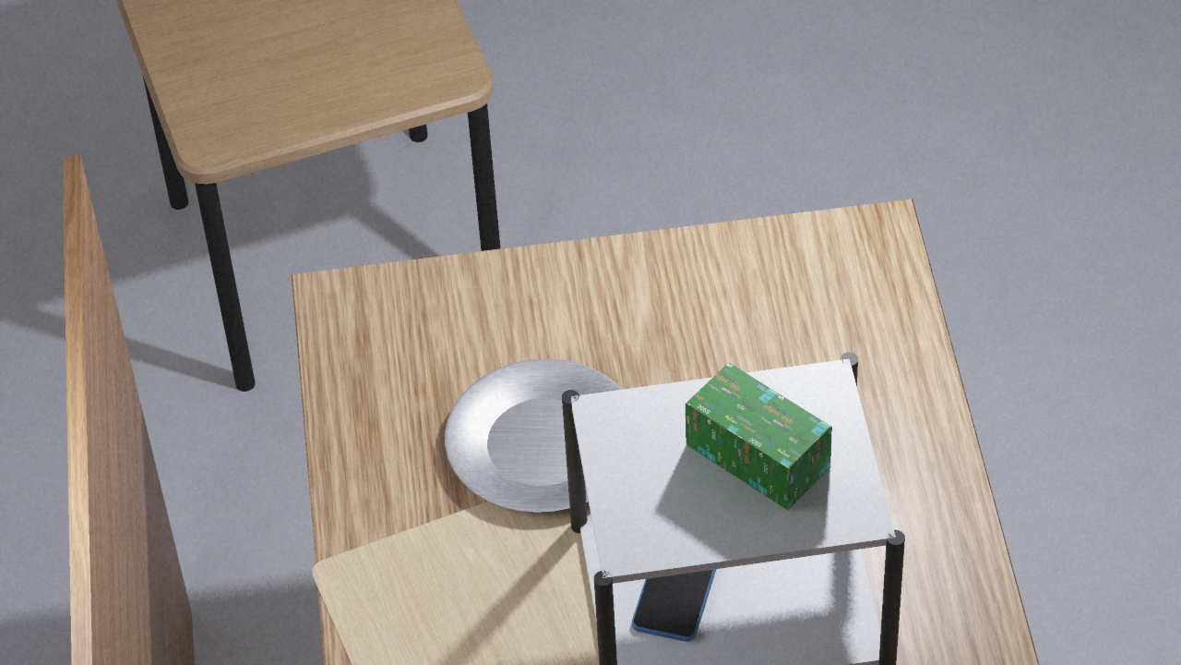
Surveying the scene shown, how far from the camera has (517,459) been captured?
332.2 centimetres

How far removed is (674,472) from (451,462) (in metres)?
0.369

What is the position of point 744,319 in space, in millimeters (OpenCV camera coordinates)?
(177, -15, 3449)

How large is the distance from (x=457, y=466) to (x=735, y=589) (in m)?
0.347

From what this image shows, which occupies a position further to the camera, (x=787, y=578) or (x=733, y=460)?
(x=787, y=578)

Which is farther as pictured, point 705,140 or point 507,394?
point 705,140

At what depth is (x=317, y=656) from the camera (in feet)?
13.029

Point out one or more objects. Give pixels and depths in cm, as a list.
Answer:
- plate (518, 432): 334.7 cm

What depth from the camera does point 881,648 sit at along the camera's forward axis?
122.04 inches

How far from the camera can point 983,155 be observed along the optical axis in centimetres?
451.6

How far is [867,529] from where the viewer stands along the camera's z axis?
2.968 m

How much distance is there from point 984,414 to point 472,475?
1.127 m

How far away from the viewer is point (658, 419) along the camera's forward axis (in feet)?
10.067

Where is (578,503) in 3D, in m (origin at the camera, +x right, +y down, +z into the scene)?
(-0.013, 0.184, 3.218)

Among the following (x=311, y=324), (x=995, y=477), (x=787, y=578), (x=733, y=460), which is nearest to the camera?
(x=733, y=460)

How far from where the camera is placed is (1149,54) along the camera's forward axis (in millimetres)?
4641

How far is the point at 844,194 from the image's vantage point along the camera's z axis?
14.682ft

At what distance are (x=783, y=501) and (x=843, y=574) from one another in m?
0.244
